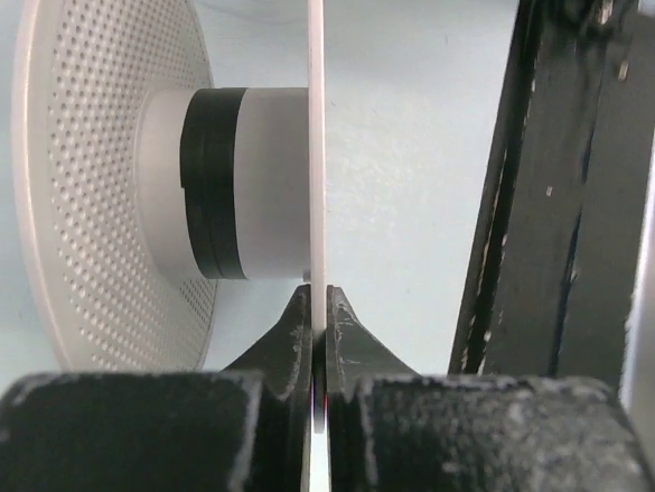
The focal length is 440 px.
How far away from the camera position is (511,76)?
372 mm

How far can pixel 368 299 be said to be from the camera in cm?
32.6

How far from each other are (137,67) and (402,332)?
251 mm

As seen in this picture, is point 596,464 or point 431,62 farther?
point 431,62

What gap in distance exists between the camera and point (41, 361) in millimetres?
285

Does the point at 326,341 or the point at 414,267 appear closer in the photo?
the point at 326,341

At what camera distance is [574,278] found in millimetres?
351

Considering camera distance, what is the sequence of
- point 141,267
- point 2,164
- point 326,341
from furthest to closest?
point 2,164 > point 141,267 > point 326,341

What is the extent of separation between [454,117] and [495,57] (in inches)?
2.70

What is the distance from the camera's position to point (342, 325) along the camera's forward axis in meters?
0.10

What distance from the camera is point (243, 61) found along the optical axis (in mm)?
331

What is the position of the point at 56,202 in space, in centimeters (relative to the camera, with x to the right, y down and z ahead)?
(-6.8, -1.1, 10.8)

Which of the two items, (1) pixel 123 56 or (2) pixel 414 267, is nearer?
(1) pixel 123 56

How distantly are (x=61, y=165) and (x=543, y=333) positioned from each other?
1.128 ft

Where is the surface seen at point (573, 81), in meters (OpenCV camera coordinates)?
(0.213, -0.142, 0.374)

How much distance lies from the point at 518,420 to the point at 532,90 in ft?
1.31

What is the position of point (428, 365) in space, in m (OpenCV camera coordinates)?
(0.076, 0.090, 0.328)

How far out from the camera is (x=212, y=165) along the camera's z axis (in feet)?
0.52

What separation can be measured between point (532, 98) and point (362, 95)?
148 mm

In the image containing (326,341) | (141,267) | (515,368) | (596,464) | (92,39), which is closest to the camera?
(596,464)

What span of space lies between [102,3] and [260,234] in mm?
87

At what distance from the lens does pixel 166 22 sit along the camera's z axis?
16.3 centimetres

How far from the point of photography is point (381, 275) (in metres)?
0.33
